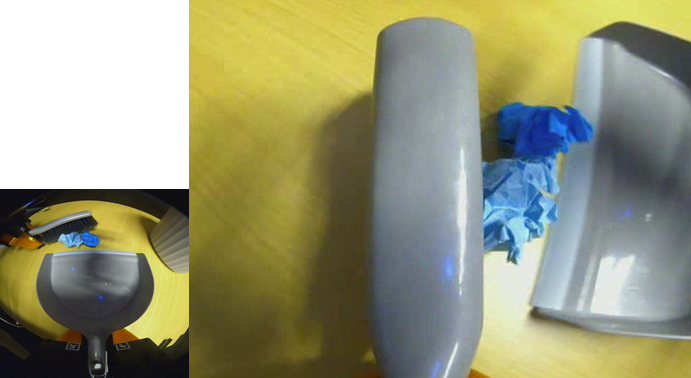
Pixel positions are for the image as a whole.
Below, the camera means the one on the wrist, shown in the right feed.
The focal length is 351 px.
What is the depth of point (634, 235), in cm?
18.2
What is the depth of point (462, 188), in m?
0.096
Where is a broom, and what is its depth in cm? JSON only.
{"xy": [427, 217], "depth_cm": 9.2}
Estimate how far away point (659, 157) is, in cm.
19.1
